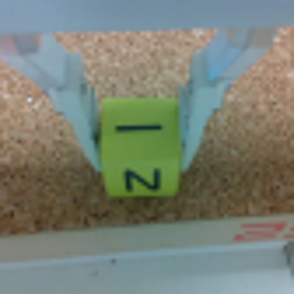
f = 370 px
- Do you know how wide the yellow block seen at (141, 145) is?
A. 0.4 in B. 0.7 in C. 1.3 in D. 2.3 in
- C
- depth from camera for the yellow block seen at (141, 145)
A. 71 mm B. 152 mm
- B
